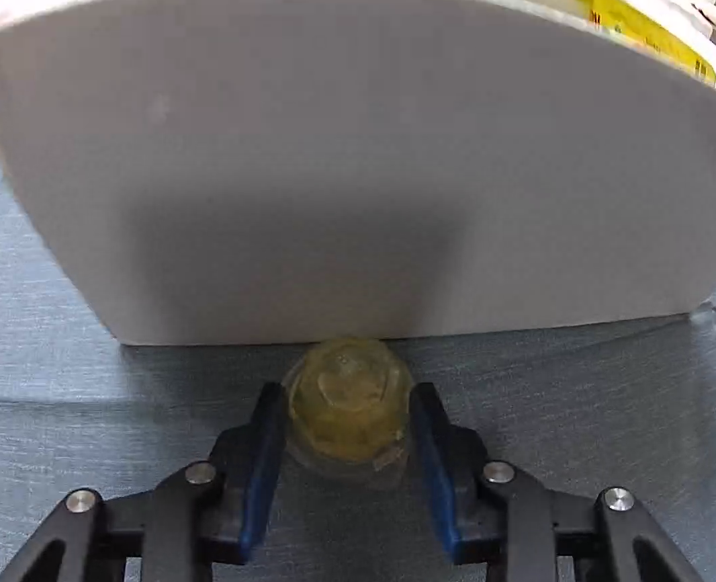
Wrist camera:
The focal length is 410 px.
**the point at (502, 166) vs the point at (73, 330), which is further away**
point at (73, 330)

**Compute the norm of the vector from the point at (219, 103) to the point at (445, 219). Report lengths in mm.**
57

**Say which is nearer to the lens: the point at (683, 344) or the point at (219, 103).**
point at (219, 103)

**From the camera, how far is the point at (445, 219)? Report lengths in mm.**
94

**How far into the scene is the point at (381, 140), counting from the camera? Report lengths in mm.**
73

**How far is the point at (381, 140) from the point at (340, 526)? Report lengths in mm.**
109

